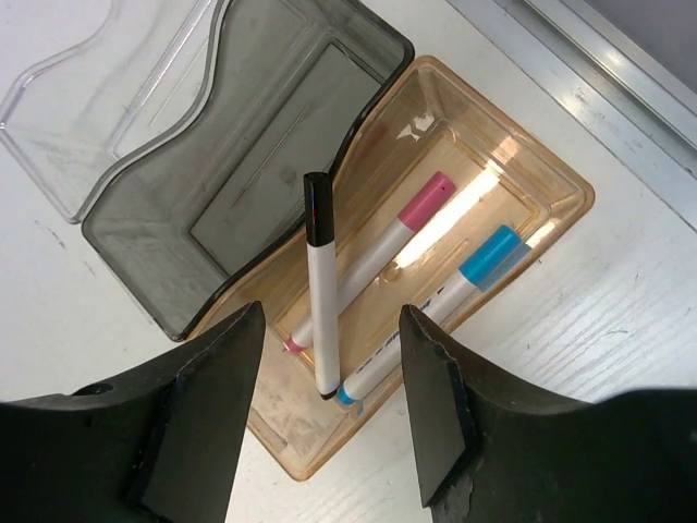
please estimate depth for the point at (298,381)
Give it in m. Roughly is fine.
0.23
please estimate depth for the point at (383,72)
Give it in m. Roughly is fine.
0.22
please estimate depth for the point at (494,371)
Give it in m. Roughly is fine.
0.09
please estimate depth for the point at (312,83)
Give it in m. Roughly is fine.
0.23
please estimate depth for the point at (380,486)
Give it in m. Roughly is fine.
0.23
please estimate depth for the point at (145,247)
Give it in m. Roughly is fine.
0.23
